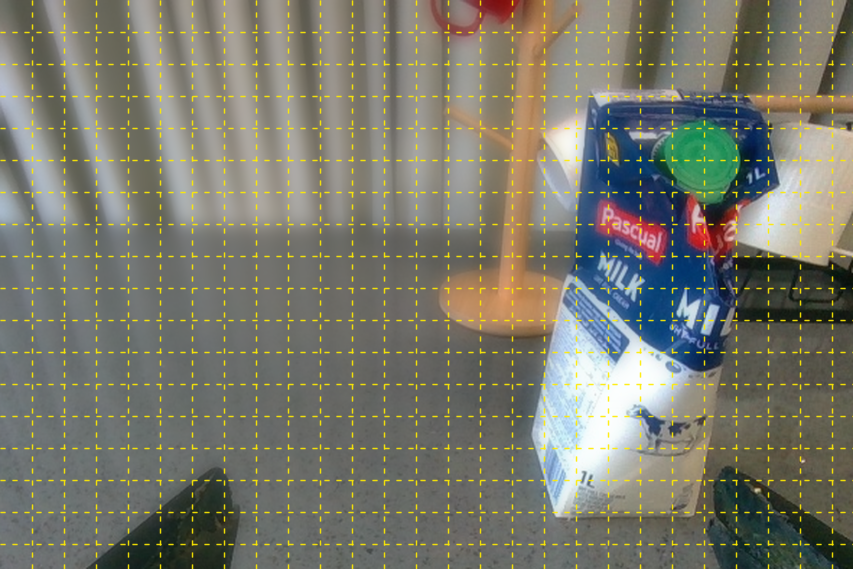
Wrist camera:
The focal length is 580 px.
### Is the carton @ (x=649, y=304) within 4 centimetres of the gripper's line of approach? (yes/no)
no

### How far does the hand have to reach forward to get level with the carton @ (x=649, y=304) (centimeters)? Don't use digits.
fourteen centimetres

